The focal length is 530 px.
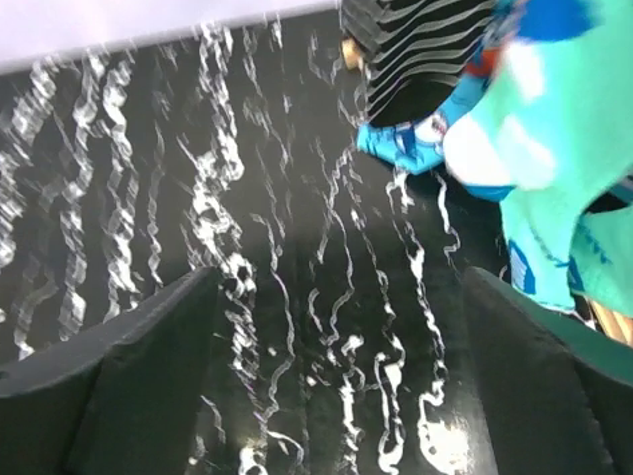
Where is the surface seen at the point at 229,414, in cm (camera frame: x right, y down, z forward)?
(-8.5, 17.2, 52.5)

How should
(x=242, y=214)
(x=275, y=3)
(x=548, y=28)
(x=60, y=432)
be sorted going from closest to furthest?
1. (x=60, y=432)
2. (x=548, y=28)
3. (x=242, y=214)
4. (x=275, y=3)

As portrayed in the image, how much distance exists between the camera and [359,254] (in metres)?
0.55

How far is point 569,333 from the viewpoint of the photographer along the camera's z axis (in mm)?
93

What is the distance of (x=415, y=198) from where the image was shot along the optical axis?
0.55 m

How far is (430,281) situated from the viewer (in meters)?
0.52

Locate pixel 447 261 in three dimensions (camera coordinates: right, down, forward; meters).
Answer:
(0.133, 0.024, 0.525)

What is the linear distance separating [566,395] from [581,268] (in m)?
0.34

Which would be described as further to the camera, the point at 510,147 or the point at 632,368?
the point at 510,147

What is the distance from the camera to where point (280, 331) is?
21.20 inches

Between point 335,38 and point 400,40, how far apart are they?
0.42 metres

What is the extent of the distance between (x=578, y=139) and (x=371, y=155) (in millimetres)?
350

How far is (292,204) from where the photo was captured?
1.892ft

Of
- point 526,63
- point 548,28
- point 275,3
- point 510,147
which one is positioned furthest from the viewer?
point 275,3

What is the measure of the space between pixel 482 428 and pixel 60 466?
466 mm

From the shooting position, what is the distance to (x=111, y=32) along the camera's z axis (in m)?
0.67

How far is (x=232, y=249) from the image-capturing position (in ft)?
1.89

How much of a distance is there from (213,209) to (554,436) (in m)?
0.54

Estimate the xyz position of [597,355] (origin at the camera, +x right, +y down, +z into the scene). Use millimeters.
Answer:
(45, 19, 83)

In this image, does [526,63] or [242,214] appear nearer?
[526,63]

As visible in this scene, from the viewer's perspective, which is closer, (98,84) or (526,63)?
(526,63)

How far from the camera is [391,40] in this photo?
23.8cm

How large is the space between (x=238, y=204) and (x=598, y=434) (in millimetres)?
539
